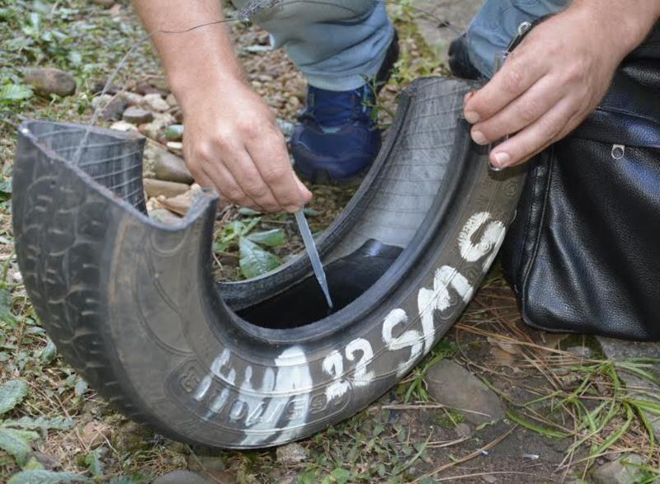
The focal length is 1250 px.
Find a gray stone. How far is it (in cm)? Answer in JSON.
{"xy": [463, 392], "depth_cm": 147.9}
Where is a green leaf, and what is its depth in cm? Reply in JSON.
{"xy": [40, 423], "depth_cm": 139.0}
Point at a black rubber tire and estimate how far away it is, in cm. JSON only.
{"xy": [182, 313], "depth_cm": 121.1}
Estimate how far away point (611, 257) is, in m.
1.48
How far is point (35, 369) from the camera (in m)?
1.47
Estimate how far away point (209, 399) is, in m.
1.26
